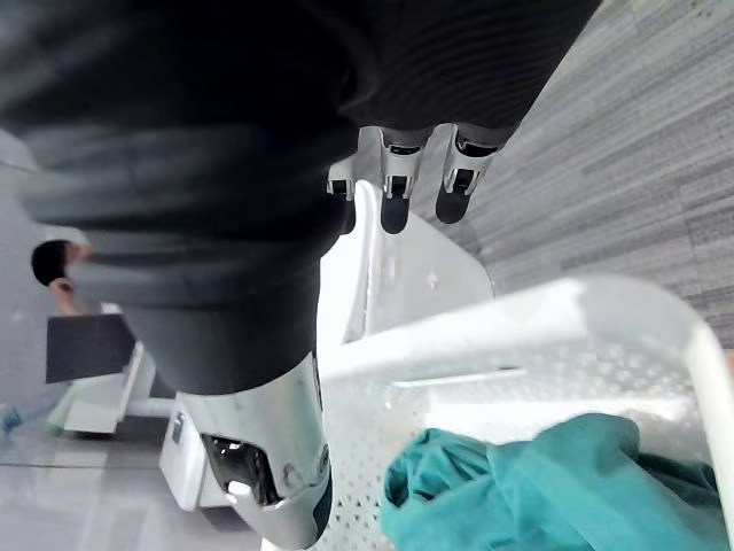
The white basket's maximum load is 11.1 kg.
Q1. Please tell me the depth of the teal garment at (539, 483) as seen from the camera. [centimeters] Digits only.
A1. 16.8

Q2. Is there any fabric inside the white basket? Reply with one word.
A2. Yes

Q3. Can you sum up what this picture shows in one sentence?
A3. A robot hand with a black covering and silver-and-black fingers reaches over a white perforated basket holding teal fabric, with a grey floor around it and a dark-haired person in the background.

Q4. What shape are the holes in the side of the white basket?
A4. Small and round

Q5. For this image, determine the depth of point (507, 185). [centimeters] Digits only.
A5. 84.0

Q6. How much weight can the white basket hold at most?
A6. 11.1 kg

